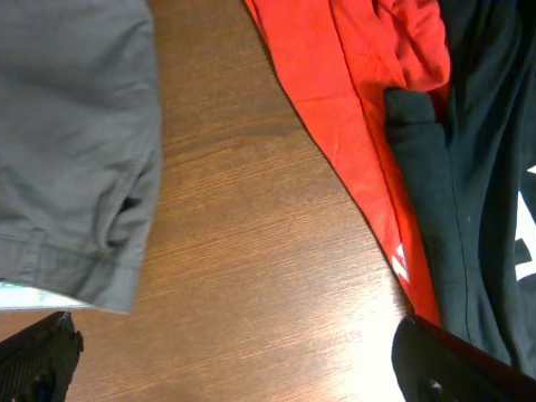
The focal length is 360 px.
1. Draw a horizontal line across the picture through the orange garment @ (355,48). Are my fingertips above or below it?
below
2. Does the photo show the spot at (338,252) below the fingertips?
no
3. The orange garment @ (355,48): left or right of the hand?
right
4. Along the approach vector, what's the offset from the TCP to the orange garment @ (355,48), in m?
0.266
